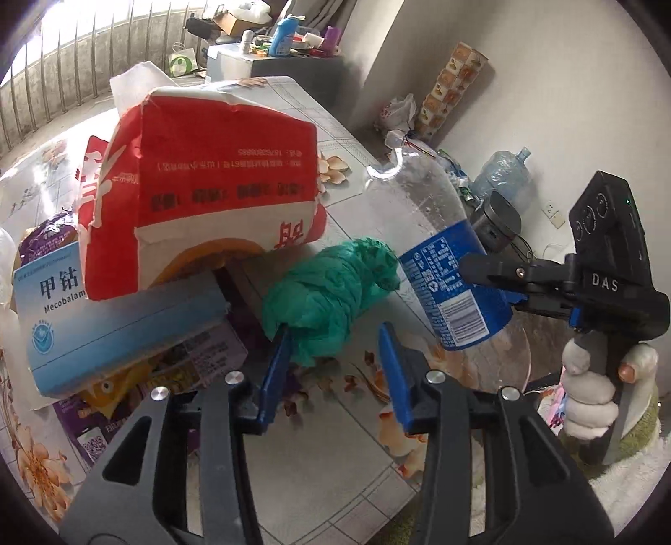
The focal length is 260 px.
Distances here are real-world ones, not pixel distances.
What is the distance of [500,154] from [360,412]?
1.559 m

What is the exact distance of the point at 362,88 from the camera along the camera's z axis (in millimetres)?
1176

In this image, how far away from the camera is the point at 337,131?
38.9cm

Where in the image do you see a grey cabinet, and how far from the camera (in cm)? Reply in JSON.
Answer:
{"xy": [294, 67], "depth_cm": 86.0}

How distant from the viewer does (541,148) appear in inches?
42.44

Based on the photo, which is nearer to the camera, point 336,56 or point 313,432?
point 313,432

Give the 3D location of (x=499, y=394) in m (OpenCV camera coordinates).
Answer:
(0.054, 0.043, 0.066)

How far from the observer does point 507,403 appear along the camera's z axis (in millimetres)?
60

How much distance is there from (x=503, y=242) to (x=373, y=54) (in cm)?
119.9

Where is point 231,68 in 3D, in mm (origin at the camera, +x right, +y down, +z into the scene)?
(-452, -844, 788)

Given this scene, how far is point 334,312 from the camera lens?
5.66 inches

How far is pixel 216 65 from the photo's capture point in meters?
0.821

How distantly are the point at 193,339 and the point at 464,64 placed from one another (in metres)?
1.663

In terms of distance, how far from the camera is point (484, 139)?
134.6 centimetres

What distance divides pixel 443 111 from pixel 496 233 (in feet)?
2.851

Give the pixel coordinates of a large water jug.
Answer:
[505, 172]

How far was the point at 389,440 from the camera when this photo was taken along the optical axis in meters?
0.168

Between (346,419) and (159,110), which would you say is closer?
(159,110)

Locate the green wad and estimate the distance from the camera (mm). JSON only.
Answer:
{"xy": [331, 289], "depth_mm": 148}

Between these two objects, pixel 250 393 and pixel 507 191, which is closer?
pixel 250 393
